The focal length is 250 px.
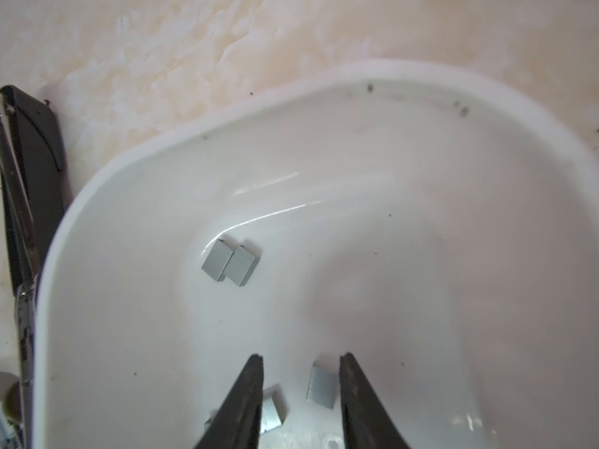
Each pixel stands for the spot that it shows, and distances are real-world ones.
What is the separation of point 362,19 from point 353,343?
6.38 inches

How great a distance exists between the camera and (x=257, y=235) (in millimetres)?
138

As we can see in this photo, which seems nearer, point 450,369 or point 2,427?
point 450,369

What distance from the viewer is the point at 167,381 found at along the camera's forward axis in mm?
125

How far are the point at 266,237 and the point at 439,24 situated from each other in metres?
0.137

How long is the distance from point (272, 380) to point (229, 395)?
0.060m

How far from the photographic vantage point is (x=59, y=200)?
0.569 ft

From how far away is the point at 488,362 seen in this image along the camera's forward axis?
0.335ft

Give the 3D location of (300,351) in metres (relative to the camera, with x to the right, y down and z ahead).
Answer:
(0.000, 0.059, 0.124)

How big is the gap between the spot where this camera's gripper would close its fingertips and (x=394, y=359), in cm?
4.7

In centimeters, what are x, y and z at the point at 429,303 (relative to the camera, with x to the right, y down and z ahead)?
(5.8, 3.3, 11.1)

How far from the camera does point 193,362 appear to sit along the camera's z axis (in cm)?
13.9

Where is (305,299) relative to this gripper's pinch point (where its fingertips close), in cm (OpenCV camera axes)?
(0.4, -1.5, 3.2)

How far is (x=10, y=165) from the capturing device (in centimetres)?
16.4

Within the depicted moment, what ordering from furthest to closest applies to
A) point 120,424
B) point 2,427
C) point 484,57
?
point 2,427
point 484,57
point 120,424

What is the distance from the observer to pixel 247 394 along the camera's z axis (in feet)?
0.237

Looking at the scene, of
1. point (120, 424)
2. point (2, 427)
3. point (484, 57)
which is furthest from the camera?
point (2, 427)

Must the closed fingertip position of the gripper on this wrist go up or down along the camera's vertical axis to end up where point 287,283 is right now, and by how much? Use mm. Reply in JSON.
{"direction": "up", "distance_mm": 22}

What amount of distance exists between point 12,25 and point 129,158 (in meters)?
0.303

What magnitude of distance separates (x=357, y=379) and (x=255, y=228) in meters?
0.085

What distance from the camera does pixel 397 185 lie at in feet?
0.394

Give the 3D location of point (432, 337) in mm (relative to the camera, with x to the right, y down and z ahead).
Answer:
(58, 46, 109)

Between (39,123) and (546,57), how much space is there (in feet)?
1.018

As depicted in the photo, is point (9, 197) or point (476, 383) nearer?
point (476, 383)

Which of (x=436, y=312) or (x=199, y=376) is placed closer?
(x=436, y=312)

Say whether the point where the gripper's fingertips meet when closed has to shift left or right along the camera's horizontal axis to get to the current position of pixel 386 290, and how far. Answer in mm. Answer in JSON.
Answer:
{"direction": "right", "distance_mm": 41}

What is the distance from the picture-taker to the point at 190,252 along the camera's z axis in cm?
14.5
